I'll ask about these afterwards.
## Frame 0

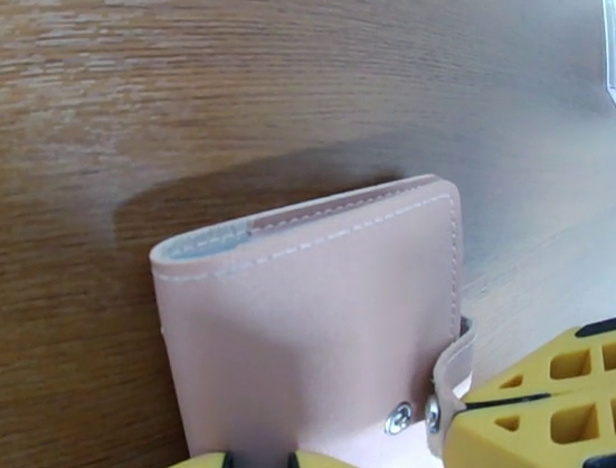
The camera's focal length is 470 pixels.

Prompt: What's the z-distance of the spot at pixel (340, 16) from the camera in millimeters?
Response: 101

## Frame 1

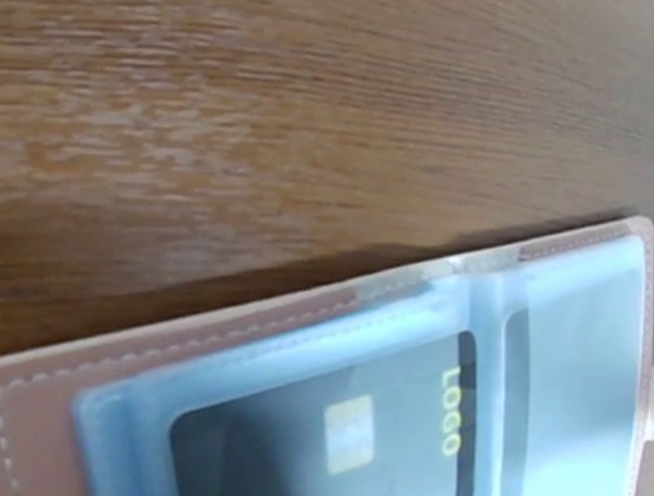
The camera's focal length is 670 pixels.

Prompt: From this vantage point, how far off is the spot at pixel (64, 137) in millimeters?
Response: 81

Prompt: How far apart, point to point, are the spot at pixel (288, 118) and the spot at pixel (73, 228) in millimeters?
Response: 36

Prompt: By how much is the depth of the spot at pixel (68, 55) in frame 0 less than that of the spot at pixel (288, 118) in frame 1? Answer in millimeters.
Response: 33

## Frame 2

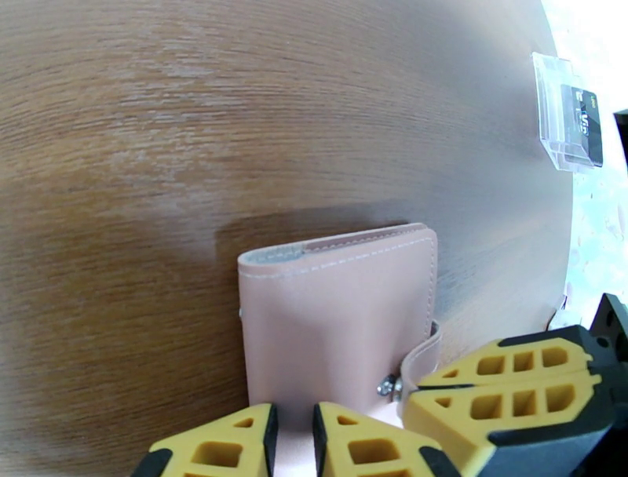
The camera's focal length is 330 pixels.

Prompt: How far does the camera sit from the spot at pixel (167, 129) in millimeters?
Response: 71

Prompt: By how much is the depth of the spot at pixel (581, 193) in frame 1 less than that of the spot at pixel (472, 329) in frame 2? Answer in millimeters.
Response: 30

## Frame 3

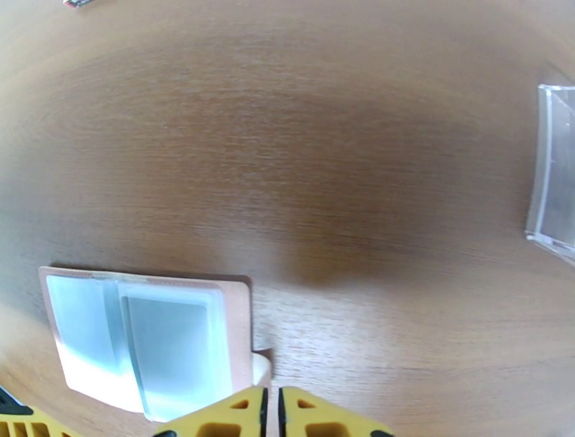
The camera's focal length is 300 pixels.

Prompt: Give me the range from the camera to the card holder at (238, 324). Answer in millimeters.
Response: 151

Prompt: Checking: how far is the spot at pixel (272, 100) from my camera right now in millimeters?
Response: 137

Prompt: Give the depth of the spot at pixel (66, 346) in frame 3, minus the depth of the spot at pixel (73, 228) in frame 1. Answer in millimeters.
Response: 90

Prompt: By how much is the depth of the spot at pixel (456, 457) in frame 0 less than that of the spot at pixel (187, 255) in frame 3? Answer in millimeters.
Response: 64

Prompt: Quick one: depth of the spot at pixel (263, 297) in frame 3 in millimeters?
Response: 152

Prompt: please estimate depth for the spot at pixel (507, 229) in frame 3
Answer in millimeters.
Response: 134

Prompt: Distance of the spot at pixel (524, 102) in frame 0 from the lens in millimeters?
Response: 163

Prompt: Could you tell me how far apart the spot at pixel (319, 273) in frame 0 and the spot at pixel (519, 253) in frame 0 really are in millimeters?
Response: 123

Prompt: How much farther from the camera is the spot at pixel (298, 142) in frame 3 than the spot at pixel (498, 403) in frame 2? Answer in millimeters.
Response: 65

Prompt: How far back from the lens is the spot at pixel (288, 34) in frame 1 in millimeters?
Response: 99

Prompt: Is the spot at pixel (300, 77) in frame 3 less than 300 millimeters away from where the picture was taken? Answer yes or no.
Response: yes

